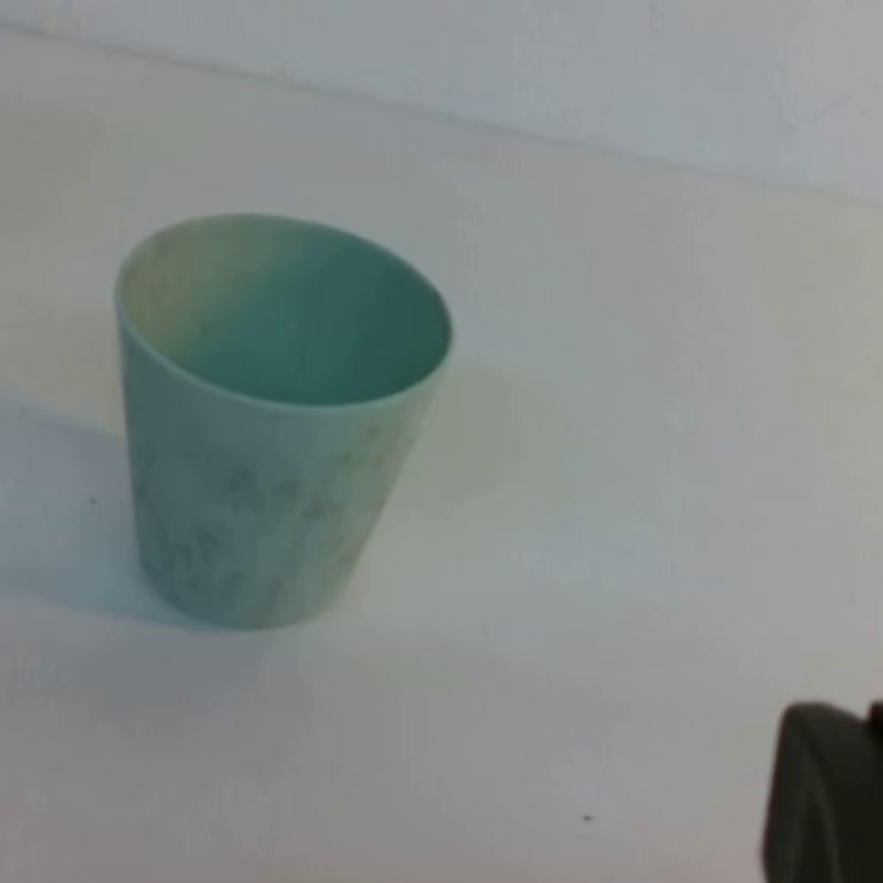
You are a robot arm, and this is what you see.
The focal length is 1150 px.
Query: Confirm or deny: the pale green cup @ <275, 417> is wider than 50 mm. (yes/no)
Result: yes
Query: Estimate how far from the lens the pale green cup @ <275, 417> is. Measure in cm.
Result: 24.0
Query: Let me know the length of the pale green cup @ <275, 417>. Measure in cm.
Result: 10.6
